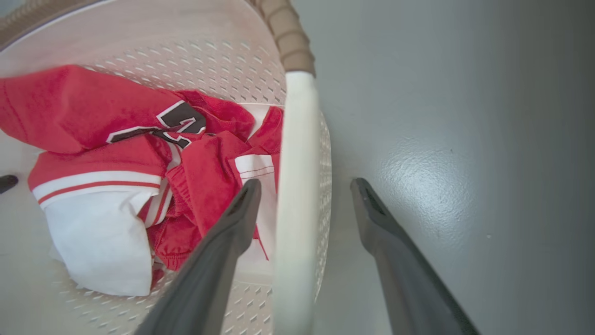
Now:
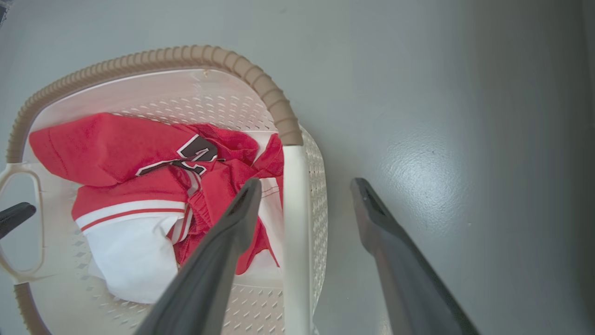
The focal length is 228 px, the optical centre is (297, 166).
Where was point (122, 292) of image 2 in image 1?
[84, 279]
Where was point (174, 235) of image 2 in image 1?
[148, 216]
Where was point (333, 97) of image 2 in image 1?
[344, 82]
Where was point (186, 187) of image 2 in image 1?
[165, 159]
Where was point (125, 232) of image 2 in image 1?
[89, 209]
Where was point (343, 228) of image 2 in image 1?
[341, 229]
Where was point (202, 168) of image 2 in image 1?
[187, 141]
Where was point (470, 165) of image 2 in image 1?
[494, 169]
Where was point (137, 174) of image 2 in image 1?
[108, 140]
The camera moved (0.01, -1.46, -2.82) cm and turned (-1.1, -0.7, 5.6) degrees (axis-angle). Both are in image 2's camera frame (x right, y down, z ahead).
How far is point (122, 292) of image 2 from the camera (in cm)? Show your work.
Same point in image 1: (84, 279)
Lens distortion: too large to triangulate
Estimated depth: about 22.2 cm
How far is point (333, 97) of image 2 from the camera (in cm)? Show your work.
Same point in image 1: (344, 82)
Lens distortion: small
Corrected for the turn = (344, 82) rotated by (1.1, 0.7, -5.6) degrees = (339, 72)
Disparity in y = 72 - 97 = -25 px
Pixels from centre = 72 - 166 = -94 px
Depth = (focal length * move down - pixels from centre * move ahead) / disparity = (228 * (-1.46) - (-94) * (-2.82)) / (-25) = (-332.88 - 265.08) / (-25) = -597.96 / (-25) = 23.9 cm
